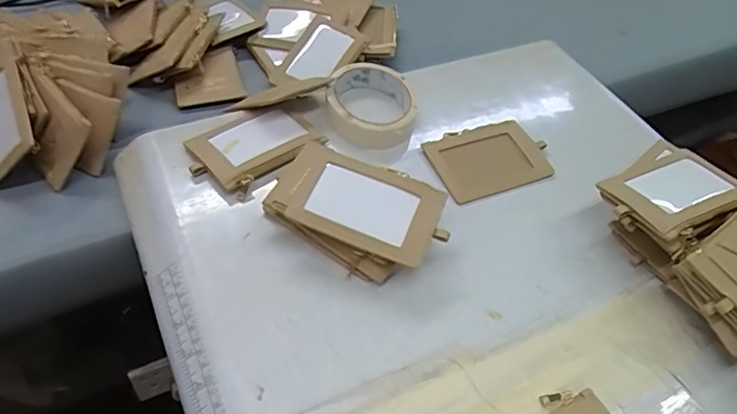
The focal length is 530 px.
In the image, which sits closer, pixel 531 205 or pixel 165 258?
pixel 165 258

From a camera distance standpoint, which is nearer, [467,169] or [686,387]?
[686,387]

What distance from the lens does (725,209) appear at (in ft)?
1.346

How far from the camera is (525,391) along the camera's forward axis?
36.8 centimetres

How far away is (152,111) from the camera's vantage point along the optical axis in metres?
0.567

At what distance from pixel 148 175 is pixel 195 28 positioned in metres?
0.221

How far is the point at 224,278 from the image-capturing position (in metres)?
0.398

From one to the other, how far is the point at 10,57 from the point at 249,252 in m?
0.284

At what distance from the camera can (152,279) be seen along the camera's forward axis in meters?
0.412

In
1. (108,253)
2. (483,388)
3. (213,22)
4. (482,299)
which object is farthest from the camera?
(213,22)

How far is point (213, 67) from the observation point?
0.600 m

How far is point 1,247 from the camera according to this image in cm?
44.1

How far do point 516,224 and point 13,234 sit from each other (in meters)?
0.437

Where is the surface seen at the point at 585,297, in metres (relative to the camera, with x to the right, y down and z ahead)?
(0.175, 0.073, 0.424)

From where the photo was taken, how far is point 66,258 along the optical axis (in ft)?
1.467

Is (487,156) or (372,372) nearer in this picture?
(372,372)

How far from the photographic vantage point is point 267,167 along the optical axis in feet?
1.514

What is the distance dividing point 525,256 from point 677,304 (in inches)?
4.89

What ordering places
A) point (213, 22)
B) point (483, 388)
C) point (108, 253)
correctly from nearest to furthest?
point (483, 388)
point (108, 253)
point (213, 22)

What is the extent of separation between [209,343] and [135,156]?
206 millimetres

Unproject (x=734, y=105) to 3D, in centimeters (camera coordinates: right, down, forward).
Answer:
(78.5, -21.8, 113.1)

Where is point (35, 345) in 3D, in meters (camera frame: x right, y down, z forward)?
(-0.399, 0.167, 0.628)

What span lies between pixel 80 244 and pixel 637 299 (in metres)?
0.469
